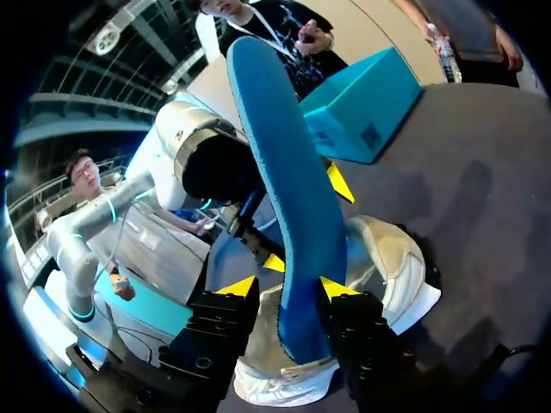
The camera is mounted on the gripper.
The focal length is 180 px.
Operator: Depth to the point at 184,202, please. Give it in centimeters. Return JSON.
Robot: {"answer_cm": 29.5}
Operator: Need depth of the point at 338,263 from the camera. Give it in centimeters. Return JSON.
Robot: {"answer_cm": 11.7}
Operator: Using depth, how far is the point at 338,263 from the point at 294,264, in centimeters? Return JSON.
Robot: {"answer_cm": 3.8}
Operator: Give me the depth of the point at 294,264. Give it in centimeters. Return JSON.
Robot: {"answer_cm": 9.7}
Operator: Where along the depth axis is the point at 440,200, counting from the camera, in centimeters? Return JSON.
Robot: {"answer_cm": 17.1}
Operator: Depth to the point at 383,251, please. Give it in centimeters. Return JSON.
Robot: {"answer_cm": 9.8}
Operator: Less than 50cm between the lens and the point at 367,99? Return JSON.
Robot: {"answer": true}
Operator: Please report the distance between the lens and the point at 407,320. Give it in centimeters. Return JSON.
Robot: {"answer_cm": 12.0}
